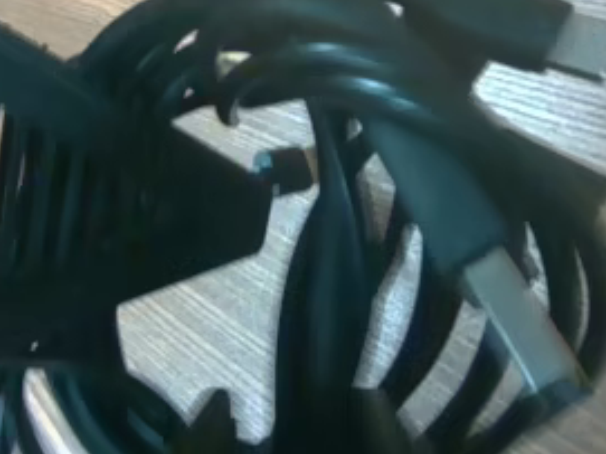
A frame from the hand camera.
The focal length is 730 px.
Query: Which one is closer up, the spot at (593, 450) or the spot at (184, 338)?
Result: spot at (593, 450)
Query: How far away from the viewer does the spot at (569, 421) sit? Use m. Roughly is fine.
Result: 0.18
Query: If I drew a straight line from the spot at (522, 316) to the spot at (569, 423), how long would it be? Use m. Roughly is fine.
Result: 0.11
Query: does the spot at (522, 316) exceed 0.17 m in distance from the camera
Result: no
